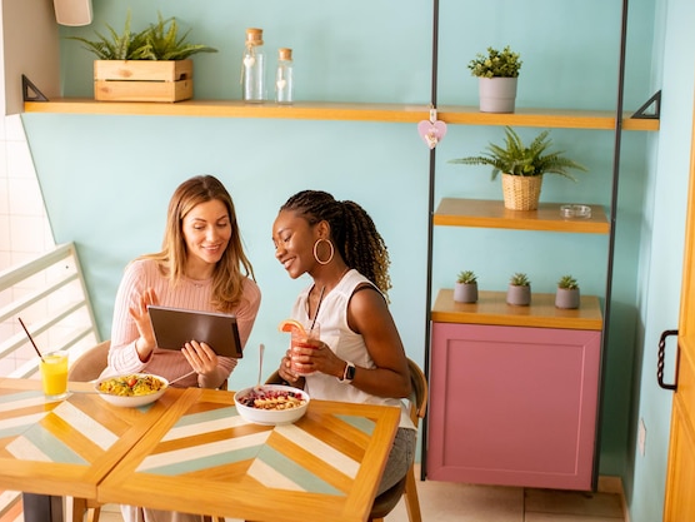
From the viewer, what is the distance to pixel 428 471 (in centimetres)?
362

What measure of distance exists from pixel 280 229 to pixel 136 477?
0.89 m

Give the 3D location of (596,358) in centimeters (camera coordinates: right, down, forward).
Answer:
(83, 33, 344)

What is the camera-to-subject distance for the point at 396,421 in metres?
2.51

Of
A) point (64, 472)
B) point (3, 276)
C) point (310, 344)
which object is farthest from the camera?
point (3, 276)

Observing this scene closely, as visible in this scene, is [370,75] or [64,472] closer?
[64,472]

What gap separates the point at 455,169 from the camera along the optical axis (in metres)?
3.72

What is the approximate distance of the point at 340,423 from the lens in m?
2.47

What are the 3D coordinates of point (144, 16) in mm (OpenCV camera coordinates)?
(-745, -894, 3782)

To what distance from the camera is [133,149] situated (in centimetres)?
392

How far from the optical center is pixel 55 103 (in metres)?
3.54

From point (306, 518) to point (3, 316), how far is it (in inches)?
73.5

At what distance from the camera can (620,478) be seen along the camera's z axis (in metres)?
3.86

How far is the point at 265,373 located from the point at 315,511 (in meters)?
2.06

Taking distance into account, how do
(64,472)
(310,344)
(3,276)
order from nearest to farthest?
(64,472) → (310,344) → (3,276)

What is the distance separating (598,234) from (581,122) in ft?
1.84

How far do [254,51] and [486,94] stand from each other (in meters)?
0.84

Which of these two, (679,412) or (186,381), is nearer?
(679,412)

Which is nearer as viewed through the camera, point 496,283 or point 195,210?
point 195,210

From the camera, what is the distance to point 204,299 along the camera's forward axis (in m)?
3.04

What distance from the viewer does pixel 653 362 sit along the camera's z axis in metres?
3.11

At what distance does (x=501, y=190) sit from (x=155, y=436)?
1784 mm

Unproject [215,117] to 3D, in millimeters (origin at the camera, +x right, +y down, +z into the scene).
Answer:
(-473, -515, 3699)
